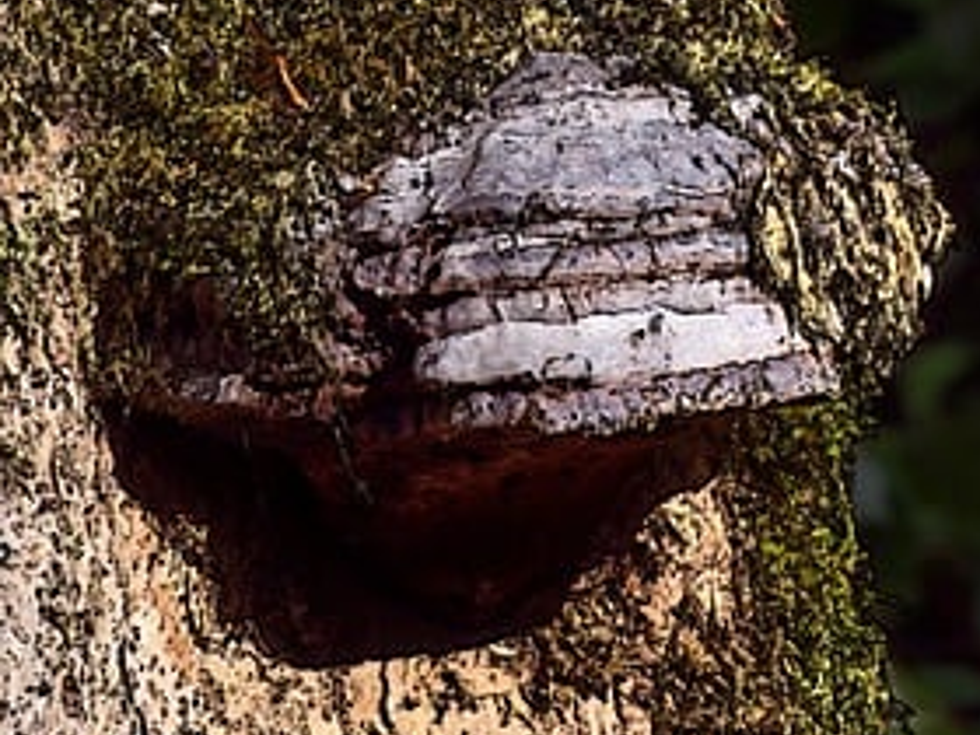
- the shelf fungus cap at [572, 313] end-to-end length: 19 centimeters.
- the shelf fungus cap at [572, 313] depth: 132 centimeters.
